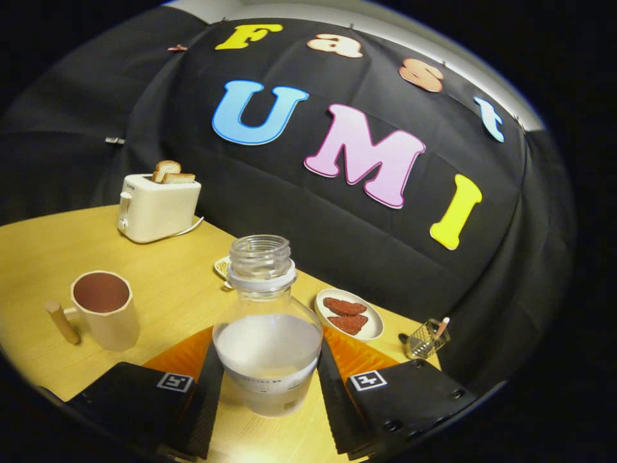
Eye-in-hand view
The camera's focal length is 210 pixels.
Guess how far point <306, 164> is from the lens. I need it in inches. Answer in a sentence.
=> The distance from the camera to point <306, 164> is 24.7 in.
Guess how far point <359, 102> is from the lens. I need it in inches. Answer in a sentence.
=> The distance from the camera to point <359, 102> is 22.1 in.
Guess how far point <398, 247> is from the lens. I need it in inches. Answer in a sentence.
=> The distance from the camera to point <398, 247> is 25.2 in.
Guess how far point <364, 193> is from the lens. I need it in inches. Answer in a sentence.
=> The distance from the camera to point <364, 193> is 24.5 in.
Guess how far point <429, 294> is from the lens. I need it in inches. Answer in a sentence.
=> The distance from the camera to point <429, 294> is 25.7 in.
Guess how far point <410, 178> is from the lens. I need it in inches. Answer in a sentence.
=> The distance from the camera to point <410, 178> is 23.4 in.
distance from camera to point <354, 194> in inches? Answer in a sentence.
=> The distance between the lens and point <354, 194> is 24.7 in.
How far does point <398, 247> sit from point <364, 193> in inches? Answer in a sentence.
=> The vector from point <364, 193> to point <398, 247> has a length of 8.8 in.
